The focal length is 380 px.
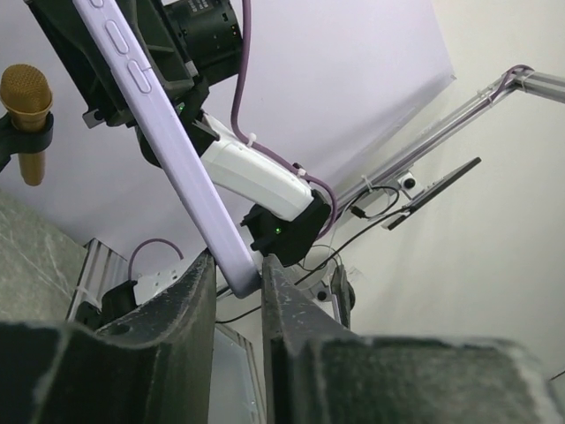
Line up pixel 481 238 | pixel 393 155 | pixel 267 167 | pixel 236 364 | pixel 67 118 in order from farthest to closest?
pixel 481 238 → pixel 236 364 → pixel 393 155 → pixel 67 118 → pixel 267 167

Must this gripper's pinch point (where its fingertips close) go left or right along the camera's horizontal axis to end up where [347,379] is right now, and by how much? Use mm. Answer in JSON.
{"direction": "right", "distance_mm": 21}

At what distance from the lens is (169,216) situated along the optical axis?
0.830 meters

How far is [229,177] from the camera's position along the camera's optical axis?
0.419m

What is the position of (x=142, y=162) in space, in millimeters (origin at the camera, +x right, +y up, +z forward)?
(-283, 99, 750)

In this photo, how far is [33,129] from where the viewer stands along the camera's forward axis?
414 millimetres

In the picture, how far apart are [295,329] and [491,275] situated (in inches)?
64.24

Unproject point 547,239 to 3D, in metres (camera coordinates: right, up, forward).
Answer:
(0.973, -0.102, 1.455)

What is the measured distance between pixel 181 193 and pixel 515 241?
155.6 cm

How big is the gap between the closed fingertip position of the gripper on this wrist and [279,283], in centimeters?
4.4

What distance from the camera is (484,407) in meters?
0.031

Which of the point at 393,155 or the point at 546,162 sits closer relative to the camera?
the point at 393,155

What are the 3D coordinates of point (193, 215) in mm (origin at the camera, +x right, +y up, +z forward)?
(-31, -1, 132)

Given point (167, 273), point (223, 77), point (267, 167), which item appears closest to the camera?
point (223, 77)

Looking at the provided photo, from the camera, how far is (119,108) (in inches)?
8.20

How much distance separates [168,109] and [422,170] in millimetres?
1092

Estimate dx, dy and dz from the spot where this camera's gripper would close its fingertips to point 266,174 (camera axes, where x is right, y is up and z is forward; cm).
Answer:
(-0.4, 6.2, 29.3)

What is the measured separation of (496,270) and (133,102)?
1623 mm

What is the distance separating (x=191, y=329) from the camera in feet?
0.251

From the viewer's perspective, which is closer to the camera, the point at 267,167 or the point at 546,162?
the point at 267,167

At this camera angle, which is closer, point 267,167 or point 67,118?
point 267,167

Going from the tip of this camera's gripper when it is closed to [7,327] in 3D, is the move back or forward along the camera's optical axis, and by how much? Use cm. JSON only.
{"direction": "back", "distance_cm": 11.5}

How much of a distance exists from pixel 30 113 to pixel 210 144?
0.196 m

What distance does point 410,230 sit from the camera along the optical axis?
4.093 ft

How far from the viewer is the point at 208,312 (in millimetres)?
92

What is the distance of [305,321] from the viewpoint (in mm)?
82

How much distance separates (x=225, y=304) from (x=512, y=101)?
952 mm
